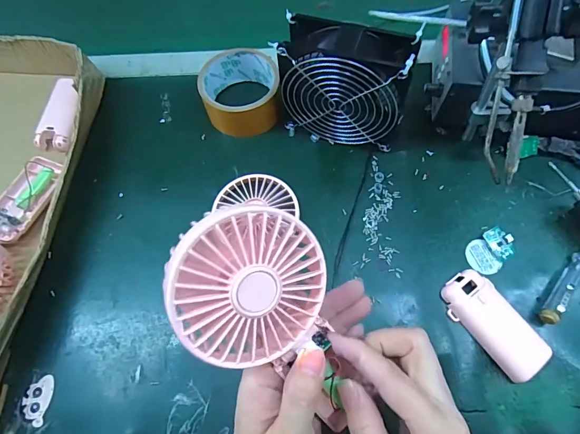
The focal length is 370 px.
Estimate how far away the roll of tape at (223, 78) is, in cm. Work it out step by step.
Opposite edges: (238, 48), (238, 137)
Actual span ≈ 10.1 cm
Apparent span = 137 - 48 = 89 px
Distance = focal length · actual span / apparent span = 370 · 10.1 / 89 = 42.0 cm
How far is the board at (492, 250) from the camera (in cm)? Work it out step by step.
Opposite edges: (509, 233), (476, 271)
Actual span ≈ 4.8 cm
Apparent span = √((509 - 476)² + (271 - 233)²) = 50 px
Distance = focal length · actual span / apparent span = 370 · 4.8 / 50 = 35.5 cm
